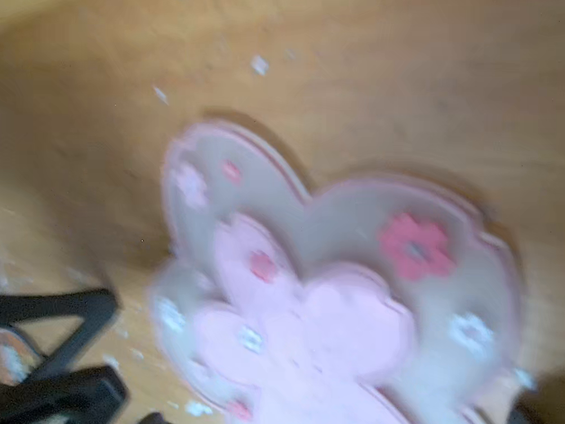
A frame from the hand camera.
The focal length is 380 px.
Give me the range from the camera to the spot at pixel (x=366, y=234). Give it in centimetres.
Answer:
Roughly 10.0 cm from the viewpoint.
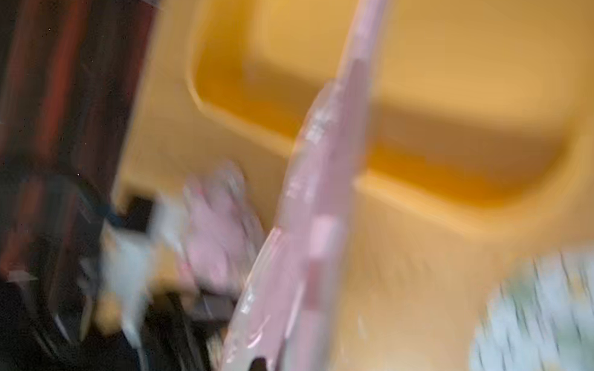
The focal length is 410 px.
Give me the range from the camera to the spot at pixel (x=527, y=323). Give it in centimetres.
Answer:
Roughly 28.1 cm from the viewpoint.
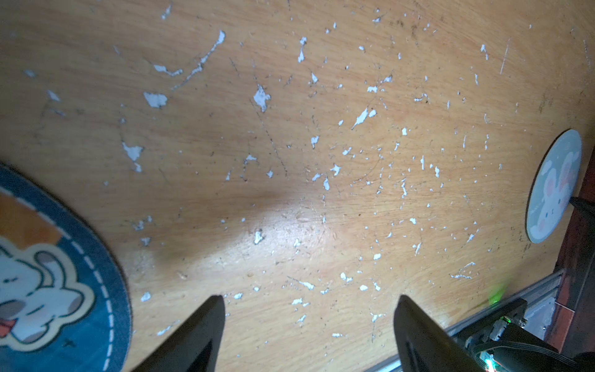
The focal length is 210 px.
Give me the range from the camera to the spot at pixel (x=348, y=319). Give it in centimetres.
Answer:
Roughly 18.7 cm from the viewpoint.
